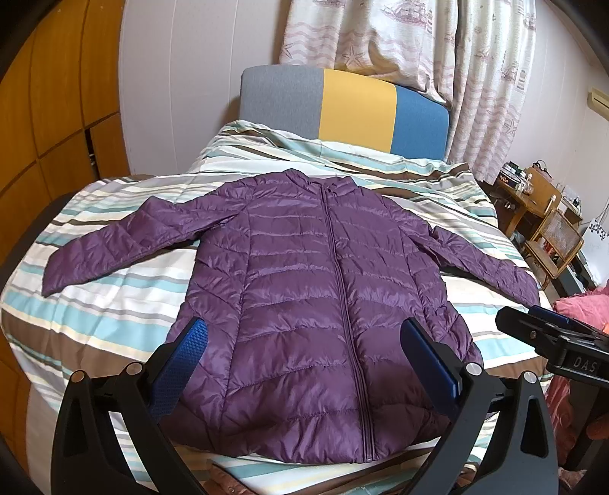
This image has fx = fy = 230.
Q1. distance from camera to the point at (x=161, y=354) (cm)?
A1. 7.4 cm

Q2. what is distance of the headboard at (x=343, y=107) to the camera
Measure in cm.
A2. 93.4 cm

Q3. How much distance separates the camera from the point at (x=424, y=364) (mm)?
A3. 81 mm

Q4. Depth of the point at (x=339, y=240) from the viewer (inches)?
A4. 17.1 in

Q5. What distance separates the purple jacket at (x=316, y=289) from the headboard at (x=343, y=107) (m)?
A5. 0.966 m

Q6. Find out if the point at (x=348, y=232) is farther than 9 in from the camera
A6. Yep

